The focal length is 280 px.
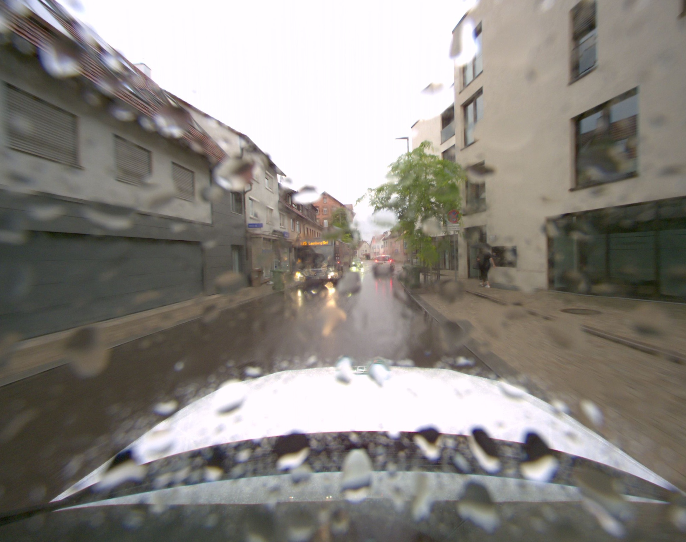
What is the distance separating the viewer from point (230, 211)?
14938 millimetres

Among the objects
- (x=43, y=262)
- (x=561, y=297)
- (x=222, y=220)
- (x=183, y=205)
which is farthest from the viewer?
(x=222, y=220)

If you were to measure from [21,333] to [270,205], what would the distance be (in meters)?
17.2

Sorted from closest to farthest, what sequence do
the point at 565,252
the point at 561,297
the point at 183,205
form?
1. the point at 561,297
2. the point at 565,252
3. the point at 183,205

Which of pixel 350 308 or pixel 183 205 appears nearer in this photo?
pixel 350 308

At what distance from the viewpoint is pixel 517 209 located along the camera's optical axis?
445 inches

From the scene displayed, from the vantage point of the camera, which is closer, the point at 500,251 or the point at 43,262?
the point at 43,262

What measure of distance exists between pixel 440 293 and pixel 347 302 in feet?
13.8

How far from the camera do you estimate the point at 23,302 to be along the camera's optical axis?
6173 millimetres

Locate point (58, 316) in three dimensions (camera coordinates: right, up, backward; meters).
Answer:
(-6.34, -1.00, -6.83)

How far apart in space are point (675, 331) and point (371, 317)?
5601 mm

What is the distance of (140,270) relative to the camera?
362 inches

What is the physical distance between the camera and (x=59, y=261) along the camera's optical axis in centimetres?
688

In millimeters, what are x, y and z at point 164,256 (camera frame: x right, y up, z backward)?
(-6165, 517, -10317)

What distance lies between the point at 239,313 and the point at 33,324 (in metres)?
10.2

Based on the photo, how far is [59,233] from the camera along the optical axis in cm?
682

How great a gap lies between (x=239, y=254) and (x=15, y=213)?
1061 centimetres

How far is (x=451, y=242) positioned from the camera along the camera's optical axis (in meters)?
21.8

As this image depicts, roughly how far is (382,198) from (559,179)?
6514mm

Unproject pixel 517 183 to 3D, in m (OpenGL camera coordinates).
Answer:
(7.29, 3.59, -11.25)

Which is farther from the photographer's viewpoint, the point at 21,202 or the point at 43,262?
the point at 43,262

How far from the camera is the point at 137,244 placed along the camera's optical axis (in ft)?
29.7

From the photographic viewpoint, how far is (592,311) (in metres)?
6.17
